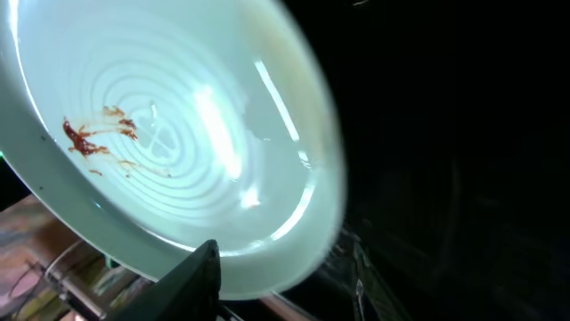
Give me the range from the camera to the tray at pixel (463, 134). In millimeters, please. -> 88 mm, roughly.
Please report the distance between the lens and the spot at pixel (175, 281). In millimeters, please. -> It's roughly 69 mm from the lens.
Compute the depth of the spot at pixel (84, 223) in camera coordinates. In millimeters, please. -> Maybe 182 mm.
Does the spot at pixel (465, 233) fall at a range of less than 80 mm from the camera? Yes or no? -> no
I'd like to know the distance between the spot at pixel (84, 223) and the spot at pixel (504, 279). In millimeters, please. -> 223 mm or so.
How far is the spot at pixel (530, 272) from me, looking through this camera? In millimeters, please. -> About 104 mm from the camera.
